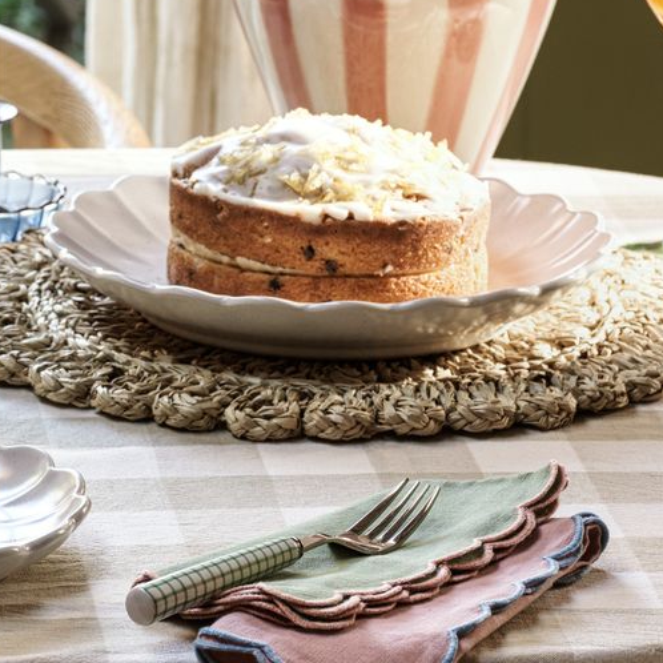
how far the flower-shaped white plate at (328, 329) from the round braided placemat at (324, 397)
Report lengths in centimetres. Format: JSON -> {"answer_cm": 3}
Camera distance of the flower-shaped white plate at (328, 329), in centimetres? Format: JSON -> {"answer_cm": 147}
Please report the distance between the lens and the silver fork. Report lengths in centimetres. Format: JSON -> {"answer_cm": 128}
